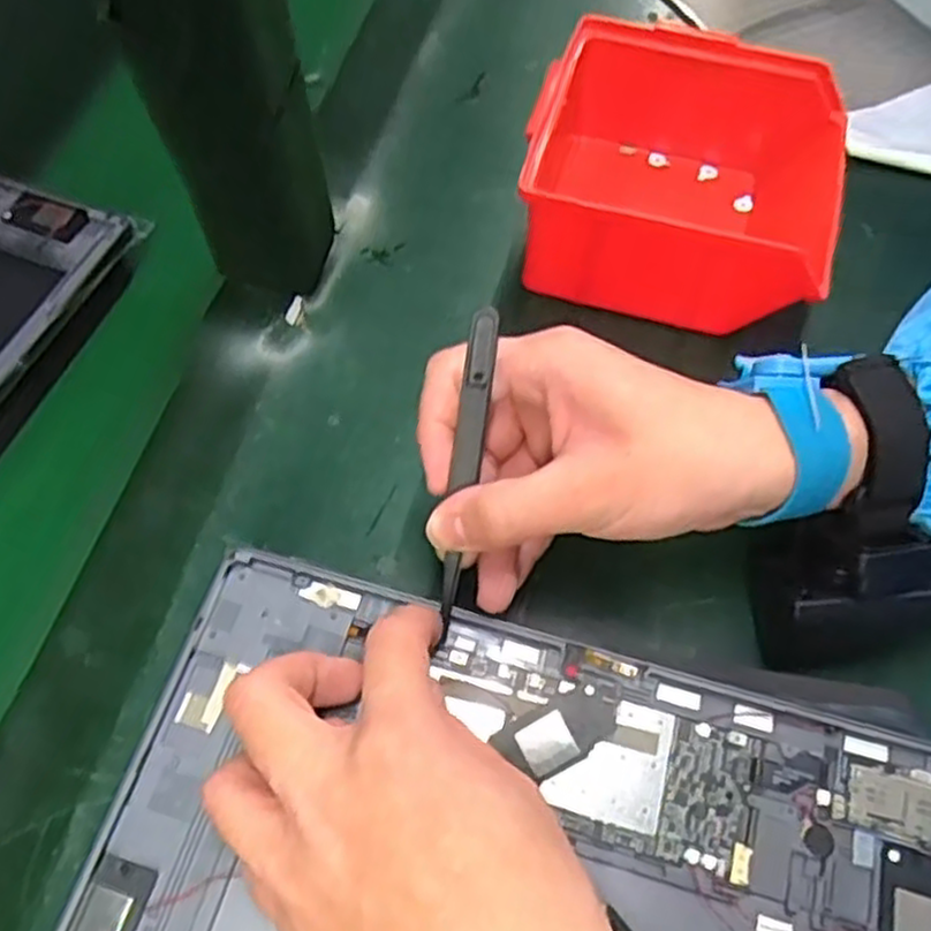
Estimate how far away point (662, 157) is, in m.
0.347
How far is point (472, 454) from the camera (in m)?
0.278
